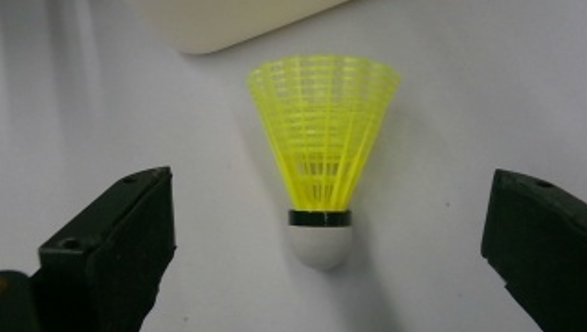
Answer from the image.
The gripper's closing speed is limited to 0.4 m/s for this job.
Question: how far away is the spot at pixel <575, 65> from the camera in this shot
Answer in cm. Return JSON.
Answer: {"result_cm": 19.2}

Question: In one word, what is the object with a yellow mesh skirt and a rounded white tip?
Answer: Shuttlecock

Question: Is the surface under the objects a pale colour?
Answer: Yes, it is pale.

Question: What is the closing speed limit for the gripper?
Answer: The gripper's closing speed limit is 0.4 m/s.

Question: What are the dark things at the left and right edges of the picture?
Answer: The gripper's jaws

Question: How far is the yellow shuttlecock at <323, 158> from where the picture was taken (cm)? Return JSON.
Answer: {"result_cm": 15.7}

